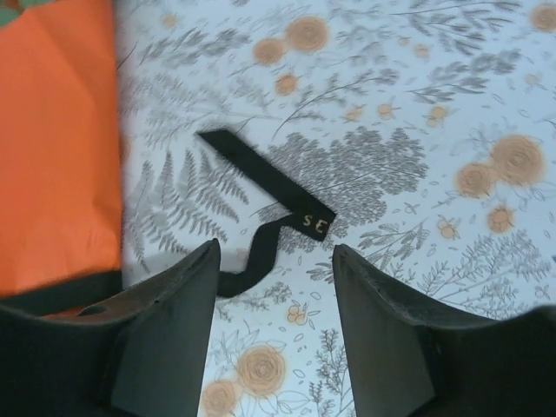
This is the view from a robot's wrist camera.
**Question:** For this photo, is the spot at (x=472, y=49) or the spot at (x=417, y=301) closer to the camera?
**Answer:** The spot at (x=417, y=301)

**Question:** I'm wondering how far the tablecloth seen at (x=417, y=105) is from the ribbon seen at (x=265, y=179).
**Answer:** 15.3 centimeters

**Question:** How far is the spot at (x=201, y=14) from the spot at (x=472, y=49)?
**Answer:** 26.1 centimeters

